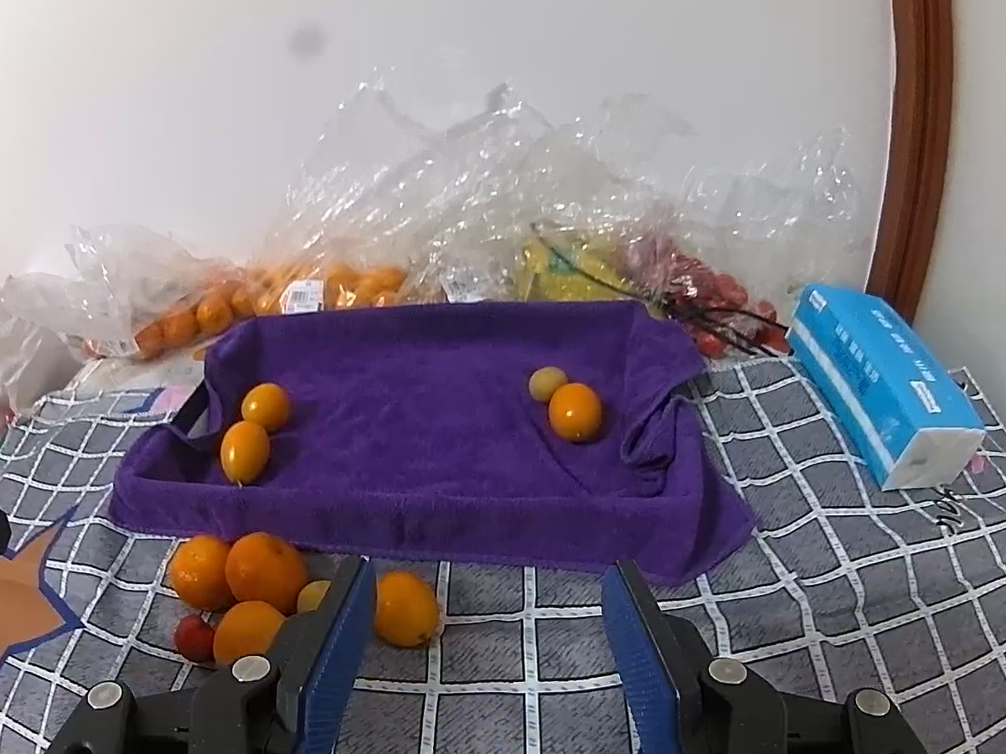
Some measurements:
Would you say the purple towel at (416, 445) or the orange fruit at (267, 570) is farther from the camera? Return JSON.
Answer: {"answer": "purple towel"}
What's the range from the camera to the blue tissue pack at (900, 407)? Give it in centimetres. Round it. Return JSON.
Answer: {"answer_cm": 23}
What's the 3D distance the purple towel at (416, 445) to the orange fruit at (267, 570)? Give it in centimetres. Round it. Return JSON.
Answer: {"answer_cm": 13}
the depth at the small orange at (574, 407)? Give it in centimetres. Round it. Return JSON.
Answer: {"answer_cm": 30}
